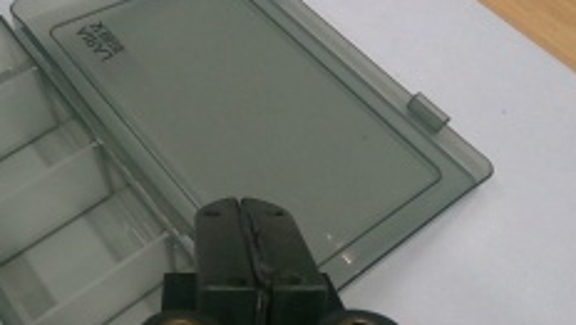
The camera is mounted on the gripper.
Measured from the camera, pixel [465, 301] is 9.3 inches away.
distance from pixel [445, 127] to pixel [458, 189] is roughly 1.4 inches
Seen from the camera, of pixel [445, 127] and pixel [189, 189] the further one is pixel [445, 127].
